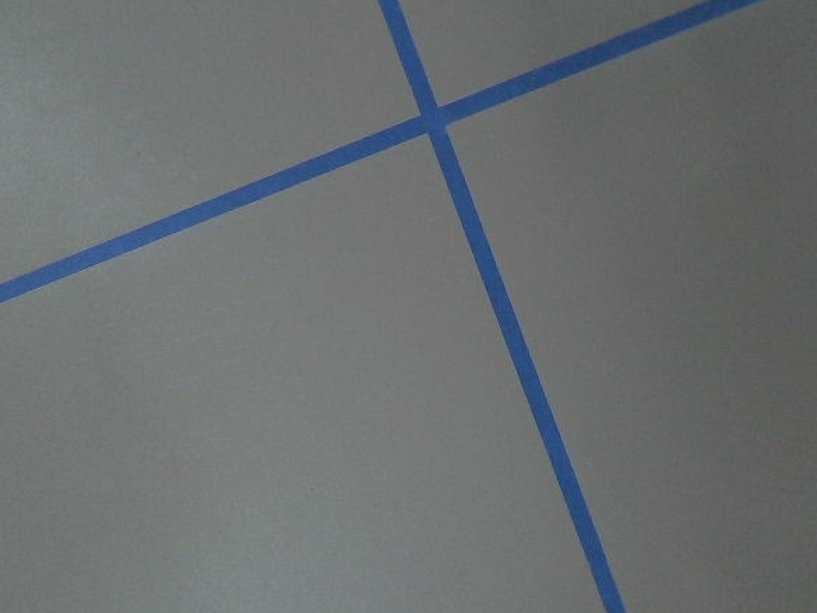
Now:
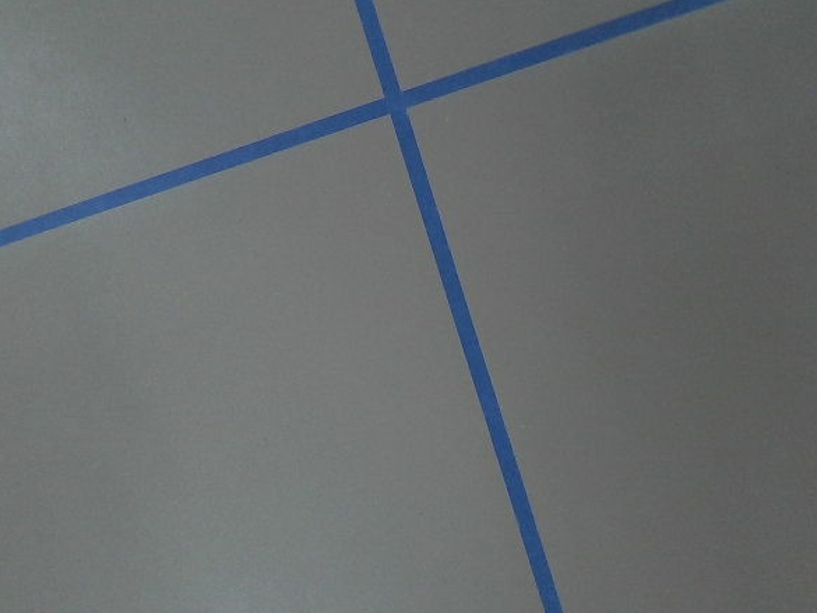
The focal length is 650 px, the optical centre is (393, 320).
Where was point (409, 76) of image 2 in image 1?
[447, 90]
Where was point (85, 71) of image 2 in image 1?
[92, 103]
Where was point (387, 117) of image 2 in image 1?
[424, 136]
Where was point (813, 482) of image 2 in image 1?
out of view
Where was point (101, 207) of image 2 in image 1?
[119, 249]
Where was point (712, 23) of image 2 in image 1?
[774, 15]
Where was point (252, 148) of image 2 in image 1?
[279, 177]
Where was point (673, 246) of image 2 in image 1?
[742, 260]
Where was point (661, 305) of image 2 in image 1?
[731, 323]
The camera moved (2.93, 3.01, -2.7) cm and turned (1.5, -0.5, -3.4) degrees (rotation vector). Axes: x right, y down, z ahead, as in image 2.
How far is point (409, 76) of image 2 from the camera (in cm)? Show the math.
In image 1: (447, 90)
Lens distortion: small
Without the rotation = (447, 90) rotated by (-1.5, 0.5, 3.4) degrees = (465, 113)
Shift in x = 465 - 409 = 56 px
Pixels from centre = 465 - 393 = 72 px
Depth = (focal length × move right - pixels from centre × move ahead) / shift = (650 × 2.93 - 72 × (-2.7)) / 56 = (1904.5 - (-194.4)) / 56 = 2098.9 / 56 = 37.5 cm
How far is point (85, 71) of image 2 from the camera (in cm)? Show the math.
In image 1: (92, 103)
Lens distortion: small
Without the rotation = (92, 103) rotated by (-1.5, 0.5, 3.4) degrees = (114, 106)
Shift in y = 106 - 71 = 35 px
Pixels from centre = 106 - 320 = -214 px
Depth = (focal length × move down - pixels from centre × move ahead) / shift = (650 × 3.01 - (-214) × (-2.7)) / 35 = (1956.5 - 577.8) / 35 = 1378.7 / 35 = 39.4 cm
